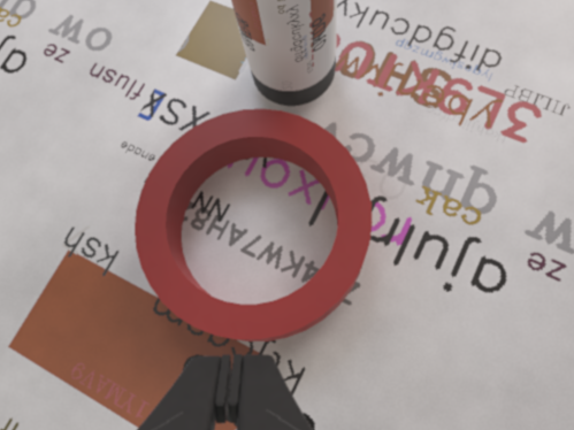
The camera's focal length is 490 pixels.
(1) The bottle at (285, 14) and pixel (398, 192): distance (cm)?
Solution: Close to 10 cm.
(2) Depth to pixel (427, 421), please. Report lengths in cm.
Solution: 20 cm or so.
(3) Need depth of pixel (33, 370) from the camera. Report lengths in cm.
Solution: Maybe 22 cm.
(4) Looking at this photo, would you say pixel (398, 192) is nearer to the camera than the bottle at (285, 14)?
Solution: no
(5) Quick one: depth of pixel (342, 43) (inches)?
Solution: Estimated at 10 in.
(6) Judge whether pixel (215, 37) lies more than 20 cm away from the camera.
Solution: yes
